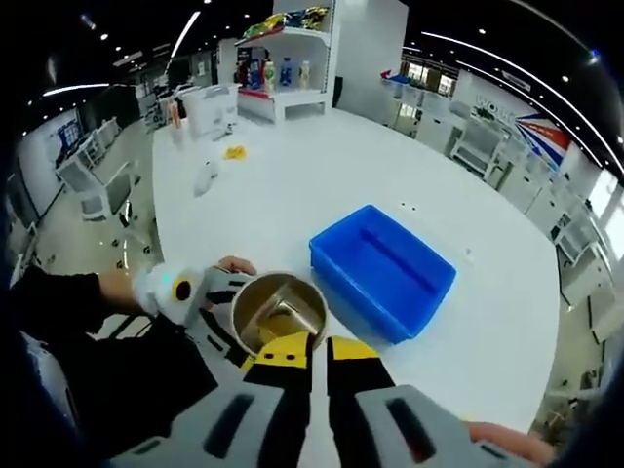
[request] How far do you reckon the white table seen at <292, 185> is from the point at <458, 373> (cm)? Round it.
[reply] Roughly 60cm in a straight line.
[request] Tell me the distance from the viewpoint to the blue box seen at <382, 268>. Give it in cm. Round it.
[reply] Depth: 40cm.
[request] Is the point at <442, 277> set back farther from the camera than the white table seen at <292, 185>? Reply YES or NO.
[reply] NO
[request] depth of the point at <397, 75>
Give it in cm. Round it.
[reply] The depth is 191cm.
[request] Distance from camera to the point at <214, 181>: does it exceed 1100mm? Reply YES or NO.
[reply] NO
